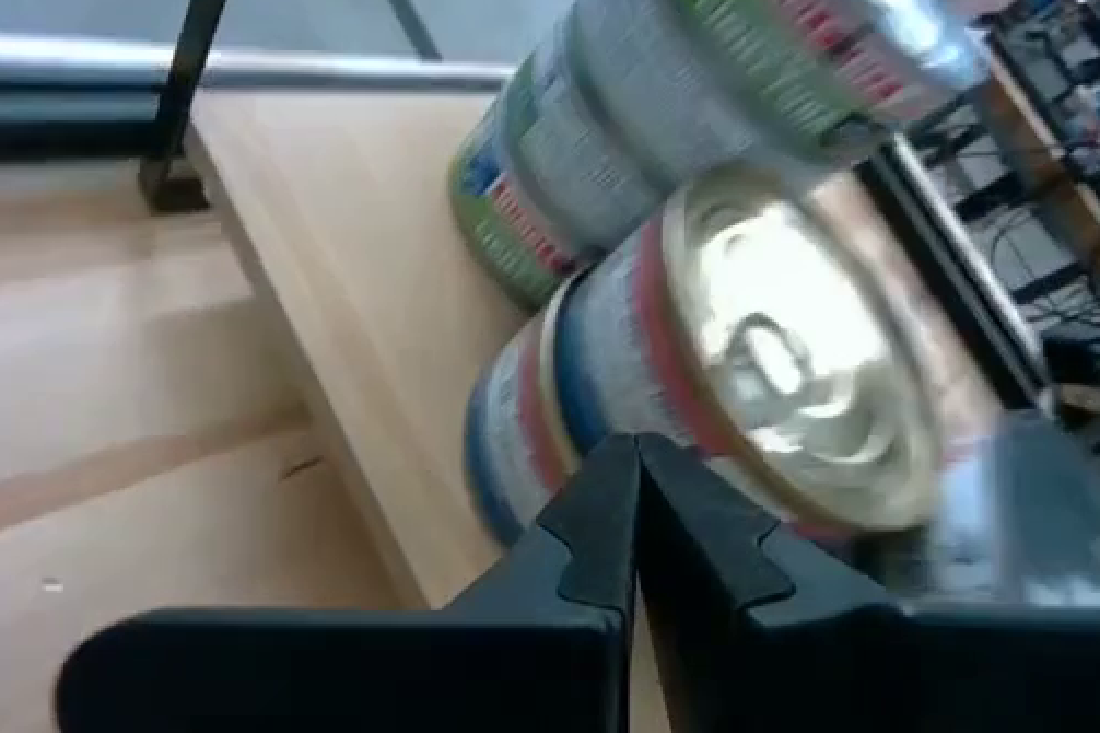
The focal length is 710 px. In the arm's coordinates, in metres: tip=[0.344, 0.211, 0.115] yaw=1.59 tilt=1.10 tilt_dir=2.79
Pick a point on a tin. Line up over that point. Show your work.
Tin: pixel (733, 348)
Going straight down, the gripper lands at: (419, 596)
Gap right in the image ~ 0.030 m
Gap up in the image ~ 0.037 m
Image right, in the arm's axes = (cos(yaw), sin(yaw)) = (cos(1.59), sin(1.59)) = (-0.019, 1.000)
Image up, in the arm's axes = (-sin(yaw), cos(yaw)) = (-1.000, -0.019)
Move = gap right * image right + gap up * image up = 0.030 * (-0.019, 1.000) + 0.037 * (-1.000, -0.019) = (-0.038, 0.029) m
Goal = tip + move = (0.344, 0.211) + (-0.038, 0.029) = (0.306, 0.240) m
Distance to move = sqrt((-0.038)**2 + 0.029**2) = 0.048 m
Lined up already (within 0.02 m)? 0.048 >= 0.02, so no
